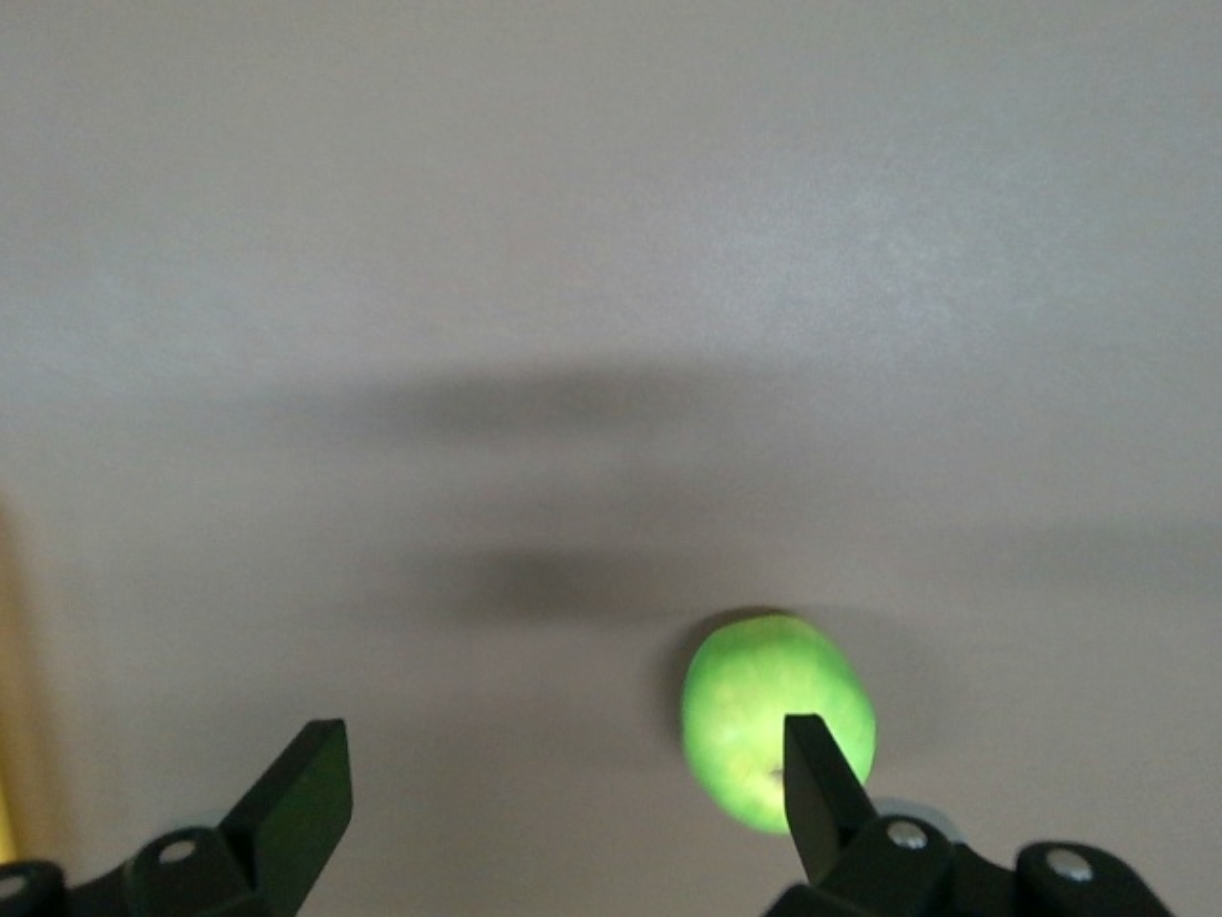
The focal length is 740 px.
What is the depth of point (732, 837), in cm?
35.5
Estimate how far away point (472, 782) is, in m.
0.369
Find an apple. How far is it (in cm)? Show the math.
Position in the image: (766, 667)
Edges: (693, 769), (849, 667)
Apparent size = √((849 - 693)² + (769 - 667)²) = 186 px
Real size ≈ 7.4 cm
Depth = focal length × real size / apparent size = 740 × 7.4 / 186 = 29.4 cm
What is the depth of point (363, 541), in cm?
35.4
